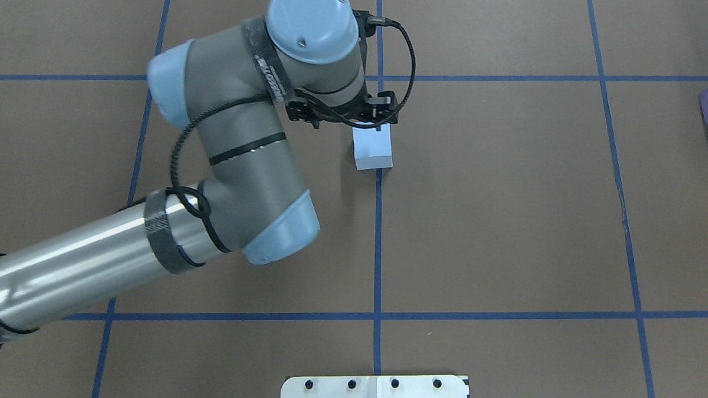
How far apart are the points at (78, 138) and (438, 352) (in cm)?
68.7
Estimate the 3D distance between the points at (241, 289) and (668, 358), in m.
0.64
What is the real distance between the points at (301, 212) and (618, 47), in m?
0.72
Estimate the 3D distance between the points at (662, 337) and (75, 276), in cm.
76.8
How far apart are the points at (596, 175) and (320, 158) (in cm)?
46.2
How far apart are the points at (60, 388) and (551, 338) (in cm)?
71.0
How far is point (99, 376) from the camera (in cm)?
71.9
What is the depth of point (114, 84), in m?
0.89
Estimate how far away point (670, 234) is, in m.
0.81
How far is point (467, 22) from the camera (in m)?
0.94
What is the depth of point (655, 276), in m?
0.79
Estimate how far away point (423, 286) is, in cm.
77.2
